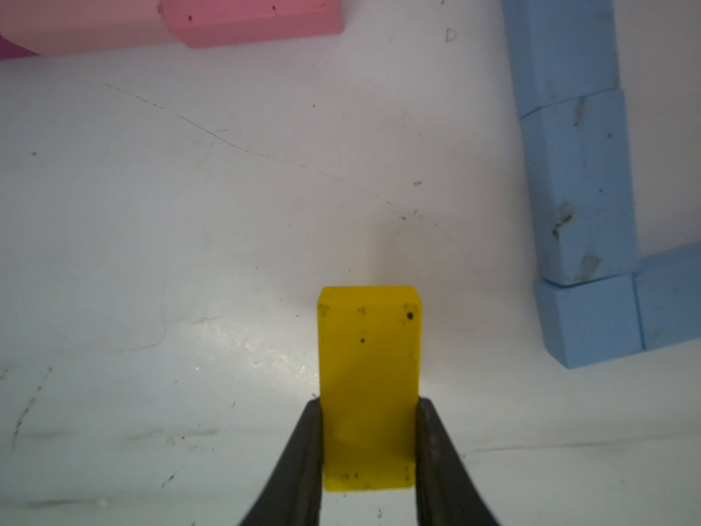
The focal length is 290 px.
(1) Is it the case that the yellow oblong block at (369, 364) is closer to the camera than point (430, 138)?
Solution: yes
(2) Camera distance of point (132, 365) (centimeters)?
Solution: about 14.0 cm
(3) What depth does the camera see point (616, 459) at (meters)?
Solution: about 0.131 m
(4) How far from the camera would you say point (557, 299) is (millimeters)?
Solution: about 108 mm
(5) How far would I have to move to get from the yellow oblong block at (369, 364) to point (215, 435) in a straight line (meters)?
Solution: about 0.105 m
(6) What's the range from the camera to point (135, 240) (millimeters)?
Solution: about 129 mm
